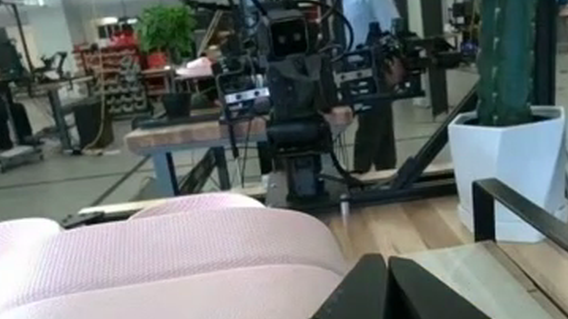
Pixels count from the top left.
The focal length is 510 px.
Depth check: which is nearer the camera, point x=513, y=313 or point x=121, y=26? Point x=513, y=313
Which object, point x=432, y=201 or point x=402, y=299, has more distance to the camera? Point x=432, y=201
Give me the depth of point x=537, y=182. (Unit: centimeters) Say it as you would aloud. Fifty-five centimetres
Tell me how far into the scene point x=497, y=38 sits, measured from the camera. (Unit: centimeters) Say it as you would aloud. Fifty-six centimetres
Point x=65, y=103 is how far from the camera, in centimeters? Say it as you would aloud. Five hundred twenty-six centimetres
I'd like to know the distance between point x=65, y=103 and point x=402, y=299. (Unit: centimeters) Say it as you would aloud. Five hundred sixty-one centimetres
